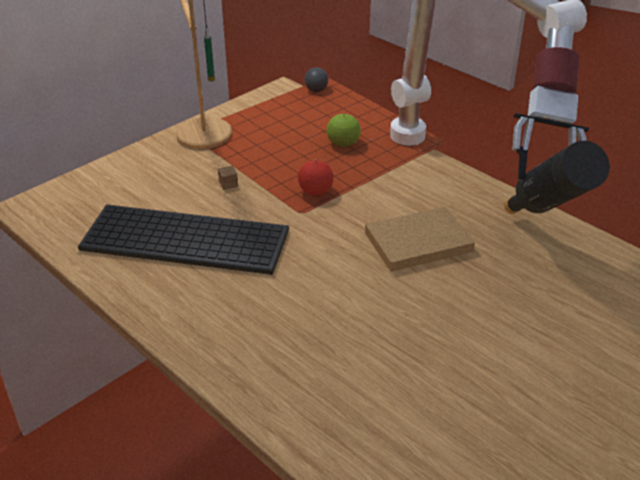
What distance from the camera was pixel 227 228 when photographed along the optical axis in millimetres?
1491

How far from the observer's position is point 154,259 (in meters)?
1.44

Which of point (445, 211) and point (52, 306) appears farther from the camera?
point (52, 306)

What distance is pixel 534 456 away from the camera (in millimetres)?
1116

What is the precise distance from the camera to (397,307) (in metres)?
1.35

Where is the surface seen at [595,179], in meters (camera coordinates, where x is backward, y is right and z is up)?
(-1.233, 0.416, 0.091)

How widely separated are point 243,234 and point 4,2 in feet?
2.35

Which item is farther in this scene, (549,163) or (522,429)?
(549,163)

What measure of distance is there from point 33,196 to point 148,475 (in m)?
0.90

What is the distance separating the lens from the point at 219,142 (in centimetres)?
173.5

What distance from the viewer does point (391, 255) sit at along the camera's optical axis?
1.42 metres

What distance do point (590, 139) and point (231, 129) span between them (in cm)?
217.2

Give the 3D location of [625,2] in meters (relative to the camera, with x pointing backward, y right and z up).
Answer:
(-4.518, 1.690, 1.313)

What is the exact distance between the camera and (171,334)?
130.1 cm

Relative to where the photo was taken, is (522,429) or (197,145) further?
(197,145)

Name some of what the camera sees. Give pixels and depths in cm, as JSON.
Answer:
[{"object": "marker", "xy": [209, 55], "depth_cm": 150.2}, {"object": "keyboard", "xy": [186, 239], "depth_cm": 146.5}]

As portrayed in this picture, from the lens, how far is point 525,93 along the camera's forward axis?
149.35 inches

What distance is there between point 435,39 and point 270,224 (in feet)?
9.01
